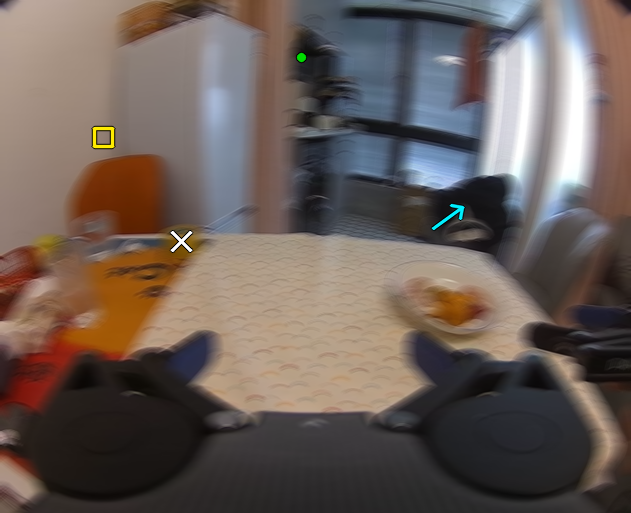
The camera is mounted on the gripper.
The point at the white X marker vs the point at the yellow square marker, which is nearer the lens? The point at the white X marker
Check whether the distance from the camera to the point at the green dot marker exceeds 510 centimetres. No
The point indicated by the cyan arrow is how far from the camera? 126.4 centimetres
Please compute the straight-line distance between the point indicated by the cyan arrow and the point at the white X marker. 123.0 centimetres
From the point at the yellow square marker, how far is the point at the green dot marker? 220.3 centimetres
